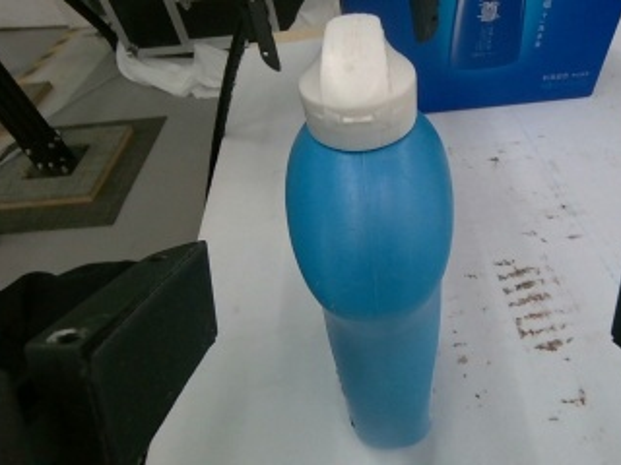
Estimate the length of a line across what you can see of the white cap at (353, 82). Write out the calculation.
Physical size ≈ 3.1 cm
Endpoints: (299, 82), (416, 82)
Size in pixels = 416 − 299 = 117 px
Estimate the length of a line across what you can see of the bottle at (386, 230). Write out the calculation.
Physical size ≈ 4.7 cm
Endpoints: (290, 230), (451, 230)
Size in pixels = 451 − 290 = 161 px
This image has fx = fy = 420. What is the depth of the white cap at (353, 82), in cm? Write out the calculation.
Distance = focal length × physical size / size in pixels = 420 × 3.1 / 117 = 11.1 cm
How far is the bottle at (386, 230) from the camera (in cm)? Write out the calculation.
Distance = focal length × physical size / size in pixels = 420 × 4.7 / 161 = 12.3 cm
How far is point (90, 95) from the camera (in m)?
1.85
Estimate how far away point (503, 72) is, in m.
0.40
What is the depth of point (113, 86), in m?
1.89
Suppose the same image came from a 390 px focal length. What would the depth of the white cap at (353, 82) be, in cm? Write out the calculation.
Distance = focal length × physical size / size in pixels = 390 × 3.1 / 117 = 10.3 cm
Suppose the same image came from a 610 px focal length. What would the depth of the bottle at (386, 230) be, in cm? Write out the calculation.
Distance = focal length × physical size / size in pixels = 610 × 4.7 / 161 = 17.8 cm
